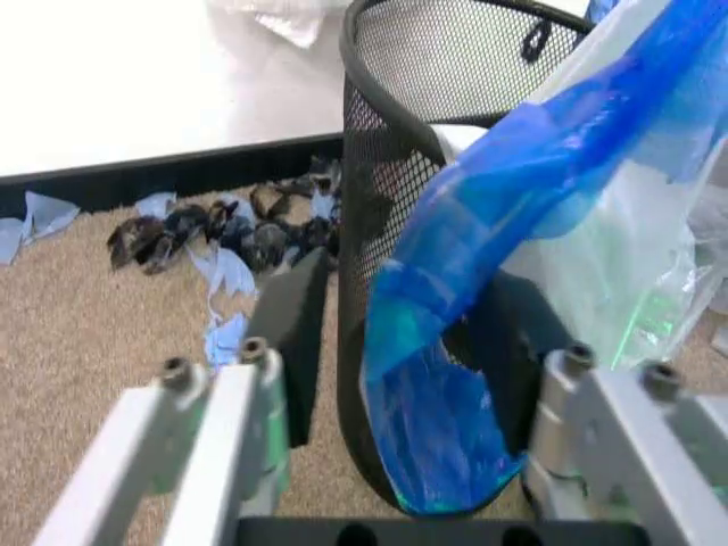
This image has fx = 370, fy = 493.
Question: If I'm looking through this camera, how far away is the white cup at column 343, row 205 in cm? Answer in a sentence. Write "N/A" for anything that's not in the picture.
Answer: N/A

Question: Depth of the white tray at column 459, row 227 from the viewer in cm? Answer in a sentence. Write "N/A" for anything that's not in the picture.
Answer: N/A

